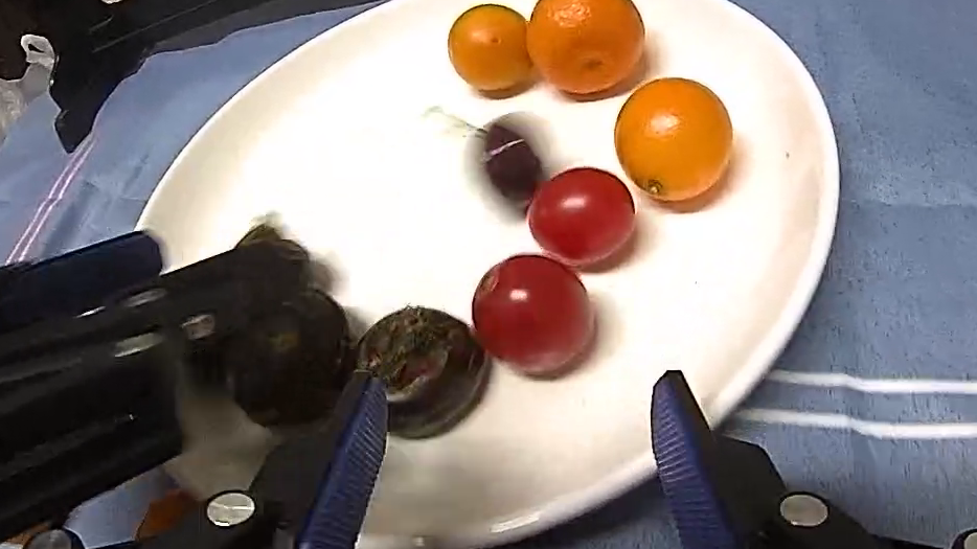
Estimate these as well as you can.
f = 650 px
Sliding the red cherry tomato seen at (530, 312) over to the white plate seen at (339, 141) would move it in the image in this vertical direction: up.
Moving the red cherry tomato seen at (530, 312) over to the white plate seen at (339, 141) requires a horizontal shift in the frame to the left.
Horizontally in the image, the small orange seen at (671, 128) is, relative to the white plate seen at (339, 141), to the right.
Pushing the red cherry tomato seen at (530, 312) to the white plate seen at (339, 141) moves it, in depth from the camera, farther
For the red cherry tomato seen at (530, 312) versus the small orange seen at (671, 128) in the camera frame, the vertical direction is down.
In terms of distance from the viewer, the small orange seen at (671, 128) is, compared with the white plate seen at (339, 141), closer.
